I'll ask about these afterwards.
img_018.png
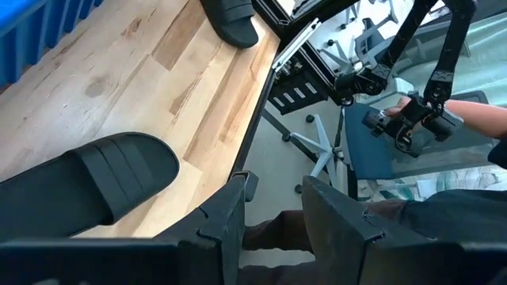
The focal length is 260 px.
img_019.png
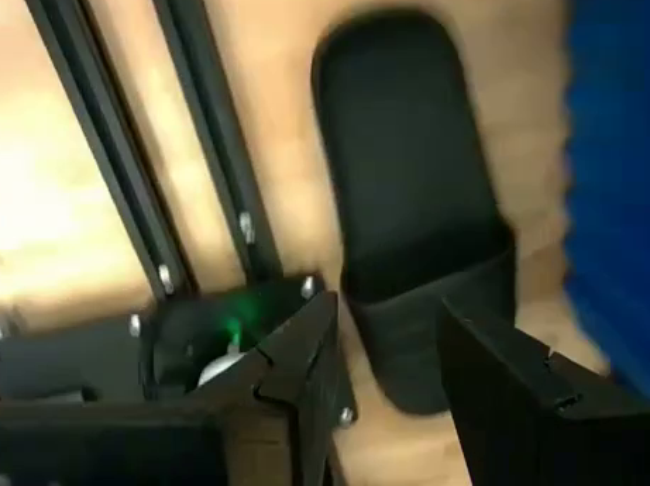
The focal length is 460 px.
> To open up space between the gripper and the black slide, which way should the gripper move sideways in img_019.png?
left
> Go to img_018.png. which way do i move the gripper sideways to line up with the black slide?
left
